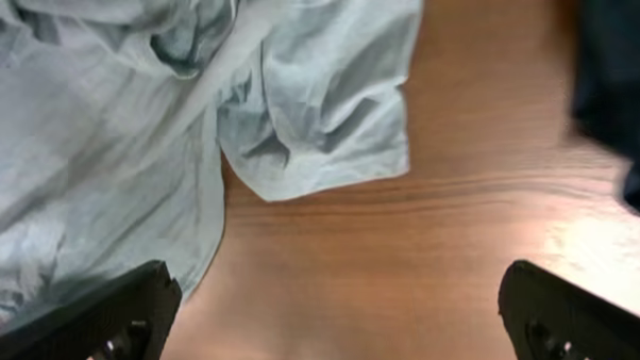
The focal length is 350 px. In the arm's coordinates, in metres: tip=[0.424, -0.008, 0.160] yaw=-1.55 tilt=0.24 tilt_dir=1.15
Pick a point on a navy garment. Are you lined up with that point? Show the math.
Navy garment: at (627, 90)
Going straight down, the gripper lands at: (388, 167)
Gap right in the picture ~ 0.115 m
Gap up in the picture ~ 0.058 m
Picture right, in the arm's axes = (cos(yaw), sin(yaw)) = (cos(-1.55), sin(-1.55)) = (0.021, -1.000)
Picture up, in the arm's axes = (-sin(yaw), cos(yaw)) = (1.000, 0.021)
Move = gap right * picture right + gap up * picture up = 0.115 * (0.021, -1.000) + 0.058 * (1.000, 0.021) = (0.060, -0.114) m
Goal = tip + move = (0.424, -0.008) + (0.060, -0.114) = (0.484, -0.122) m
Distance to move = sqrt(0.060**2 + (-0.114)**2) = 0.129 m
Lined up (within 0.02 m)? 0.129 >= 0.02, so no
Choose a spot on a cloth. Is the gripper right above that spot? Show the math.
Cloth: at (145, 81)
Going straight down, the gripper lands at: (388, 167)
Gap right in the picture ~ -0.183 m
Gap up in the picture ~ 0.058 m
Picture right, in the arm's axes = (cos(yaw), sin(yaw)) = (cos(-1.55), sin(-1.55)) = (0.021, -1.000)
Picture up, in the arm's axes = (-sin(yaw), cos(yaw)) = (1.000, 0.021)
Move = gap right * picture right + gap up * picture up = -0.183 * (0.021, -1.000) + 0.058 * (1.000, 0.021) = (0.054, 0.184) m
Goal = tip + move = (0.424, -0.008) + (0.054, 0.184) = (0.478, 0.176) m
Distance to move = sqrt(0.054**2 + 0.184**2) = 0.192 m
Lined up (within 0.02 m)? 0.192 >= 0.02, so no
